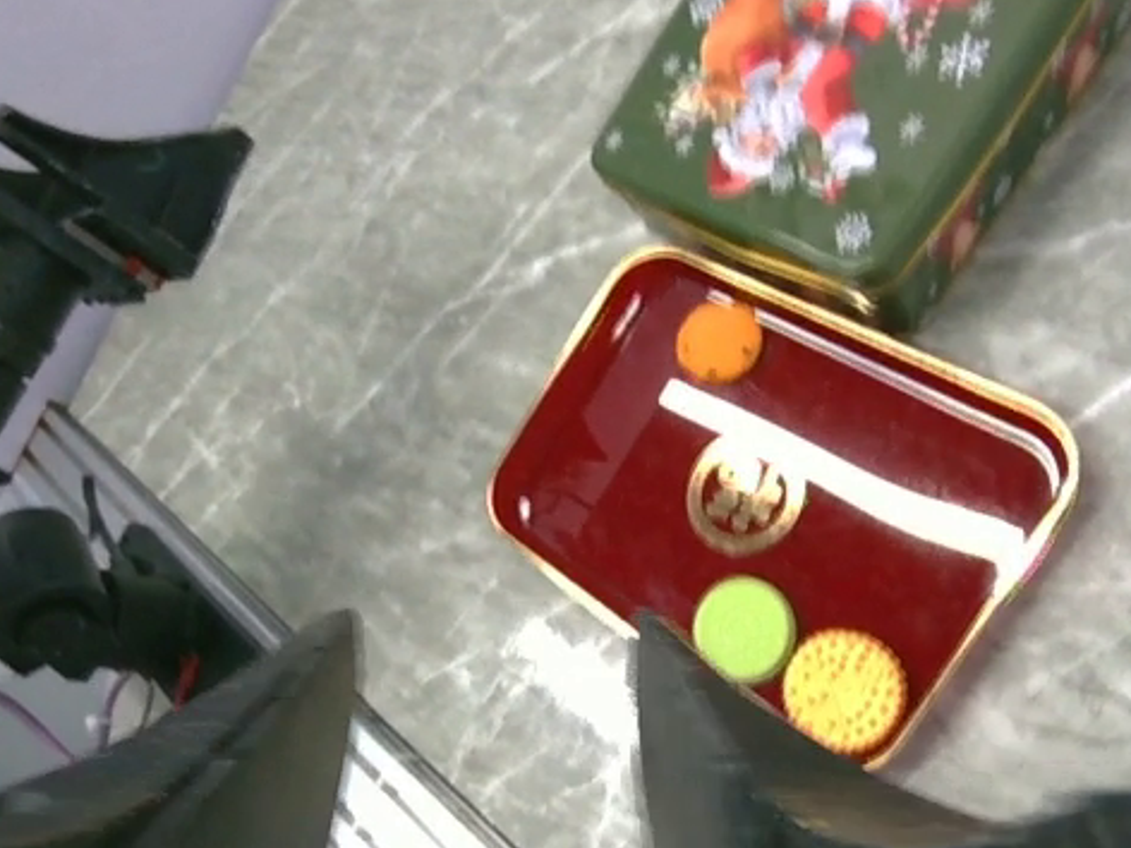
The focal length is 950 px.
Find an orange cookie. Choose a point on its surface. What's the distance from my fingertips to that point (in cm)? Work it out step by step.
Where the fingertips would meet: pixel (489, 636), depth: about 14.9 cm
Orange cookie: pixel (844, 681), depth: about 37.8 cm
Ahead = object depth - fingertip depth = 37.8 - 14.9 = 22.9 cm
Right of the fingertips: about 13.4 cm
Down from the fingertips: about 4.7 cm
Distance = sqrt(ahead^2 + right^2 + down^2) = sqrt(22.9^2 + 13.4^2 + 4.7^2) = 26.9 cm
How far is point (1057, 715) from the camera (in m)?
0.347
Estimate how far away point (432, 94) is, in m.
0.624
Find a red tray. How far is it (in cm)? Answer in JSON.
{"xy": [933, 475], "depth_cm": 38.8}
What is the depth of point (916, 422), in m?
0.396
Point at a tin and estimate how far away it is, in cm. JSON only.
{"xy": [832, 118], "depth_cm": 38.3}
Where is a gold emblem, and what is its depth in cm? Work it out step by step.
Location: (741, 499)
Opposite edges: (690, 478), (790, 531)
Size in the image = sqrt((790 - 690)^2 + (531 - 478)^2) = 113 px
True size: about 5.4 cm
Depth = focal length * true size / size in the image = 950 * 5.4 / 113 = 45.4 cm
